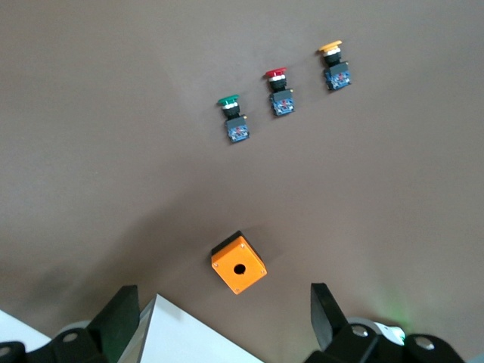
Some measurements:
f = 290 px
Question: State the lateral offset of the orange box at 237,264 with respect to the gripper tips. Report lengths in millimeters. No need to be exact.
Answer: Right: 3 millimeters

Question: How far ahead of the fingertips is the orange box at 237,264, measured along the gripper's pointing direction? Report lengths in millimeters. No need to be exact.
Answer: About 360 millimeters

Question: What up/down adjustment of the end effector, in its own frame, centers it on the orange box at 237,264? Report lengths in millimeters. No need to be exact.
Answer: Down: 133 millimeters

